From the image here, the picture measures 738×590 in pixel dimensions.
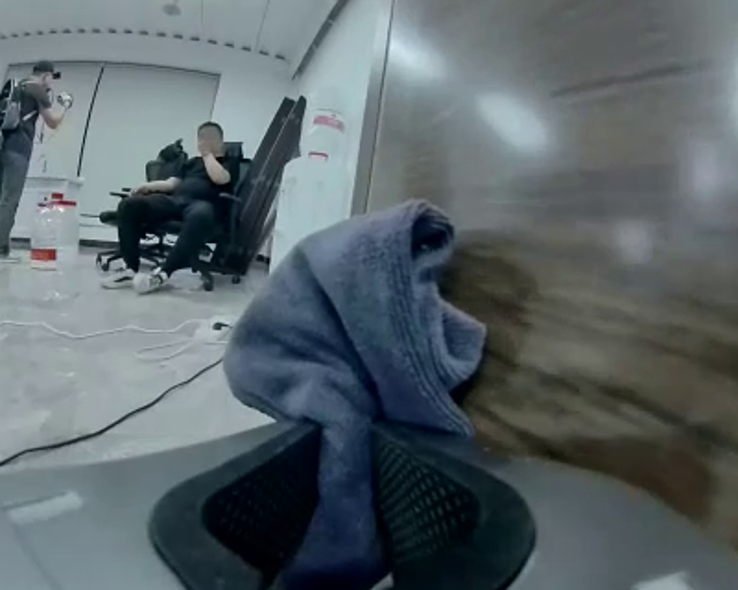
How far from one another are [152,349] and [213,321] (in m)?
0.26

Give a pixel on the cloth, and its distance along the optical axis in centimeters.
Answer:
(351,329), 9.8 centimeters

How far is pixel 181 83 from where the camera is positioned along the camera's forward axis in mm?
2383

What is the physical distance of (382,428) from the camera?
94 millimetres

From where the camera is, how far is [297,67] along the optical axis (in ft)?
8.71

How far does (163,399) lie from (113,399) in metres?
0.12

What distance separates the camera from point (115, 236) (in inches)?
90.54

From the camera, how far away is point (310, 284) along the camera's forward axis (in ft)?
0.34

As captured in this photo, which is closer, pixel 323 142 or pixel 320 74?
pixel 323 142

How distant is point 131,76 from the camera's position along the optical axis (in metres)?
2.07

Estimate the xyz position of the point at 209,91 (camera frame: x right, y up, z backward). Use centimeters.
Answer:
(-189.6, 246.0, -255.6)

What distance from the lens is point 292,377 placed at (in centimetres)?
10.4

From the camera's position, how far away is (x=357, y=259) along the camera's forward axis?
0.10m

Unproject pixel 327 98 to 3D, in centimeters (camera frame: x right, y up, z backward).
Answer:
(-20.7, 102.7, -124.7)

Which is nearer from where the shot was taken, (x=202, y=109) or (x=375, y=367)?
(x=375, y=367)

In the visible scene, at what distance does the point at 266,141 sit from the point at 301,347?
2.47 meters

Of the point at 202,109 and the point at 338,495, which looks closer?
the point at 338,495

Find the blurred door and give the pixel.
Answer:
(674, 283)

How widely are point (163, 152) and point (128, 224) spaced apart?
120.4cm
